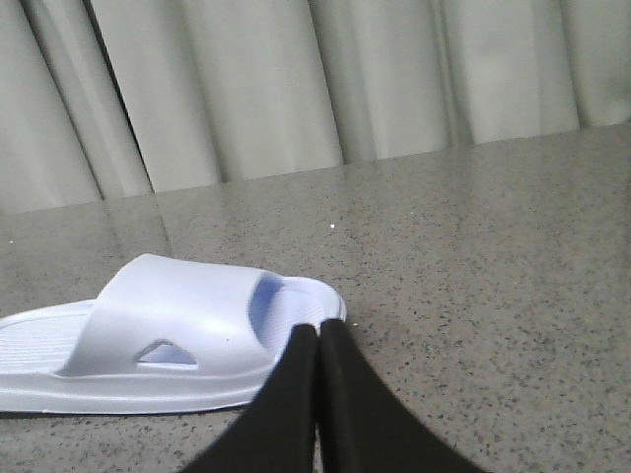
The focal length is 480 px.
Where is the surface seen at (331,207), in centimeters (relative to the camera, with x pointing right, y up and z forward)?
(1.3, 1.9, 49.1)

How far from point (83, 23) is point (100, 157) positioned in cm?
16.9

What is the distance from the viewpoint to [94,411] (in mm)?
253

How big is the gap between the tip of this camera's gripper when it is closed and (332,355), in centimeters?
2.4

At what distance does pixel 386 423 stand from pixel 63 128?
692 millimetres

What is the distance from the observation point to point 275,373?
89 mm

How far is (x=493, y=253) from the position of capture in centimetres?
34.4

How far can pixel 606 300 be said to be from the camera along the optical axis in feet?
0.897

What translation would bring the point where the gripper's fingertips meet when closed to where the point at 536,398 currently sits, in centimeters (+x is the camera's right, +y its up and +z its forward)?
(9.6, -4.4, 9.8)

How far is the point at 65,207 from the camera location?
67.2cm

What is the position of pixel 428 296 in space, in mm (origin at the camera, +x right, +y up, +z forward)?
(70, -45, 308)

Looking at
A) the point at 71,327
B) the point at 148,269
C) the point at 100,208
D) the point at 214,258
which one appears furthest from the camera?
the point at 100,208

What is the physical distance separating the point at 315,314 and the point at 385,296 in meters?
0.063

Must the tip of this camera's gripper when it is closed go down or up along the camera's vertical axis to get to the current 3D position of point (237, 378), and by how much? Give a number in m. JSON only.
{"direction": "down", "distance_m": 0.043}

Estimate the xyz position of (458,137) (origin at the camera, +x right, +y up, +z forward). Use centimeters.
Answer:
(18.2, 11.5, 62.9)

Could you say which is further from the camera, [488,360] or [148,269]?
[148,269]

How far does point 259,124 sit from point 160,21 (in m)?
0.167

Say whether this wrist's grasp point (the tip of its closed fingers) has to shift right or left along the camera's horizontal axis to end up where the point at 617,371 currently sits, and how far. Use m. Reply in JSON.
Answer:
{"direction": "right", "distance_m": 0.135}

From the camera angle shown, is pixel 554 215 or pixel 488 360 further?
pixel 554 215

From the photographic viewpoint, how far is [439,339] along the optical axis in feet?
0.868

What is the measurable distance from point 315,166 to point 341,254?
0.895 ft

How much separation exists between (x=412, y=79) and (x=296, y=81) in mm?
143

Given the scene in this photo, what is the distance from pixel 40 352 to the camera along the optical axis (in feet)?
0.922

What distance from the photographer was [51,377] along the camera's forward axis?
0.254 metres

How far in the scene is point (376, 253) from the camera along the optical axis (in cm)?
37.6

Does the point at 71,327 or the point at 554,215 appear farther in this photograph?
the point at 554,215

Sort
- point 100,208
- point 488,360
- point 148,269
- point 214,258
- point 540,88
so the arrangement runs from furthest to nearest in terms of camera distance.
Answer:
point 100,208 → point 540,88 → point 214,258 → point 148,269 → point 488,360
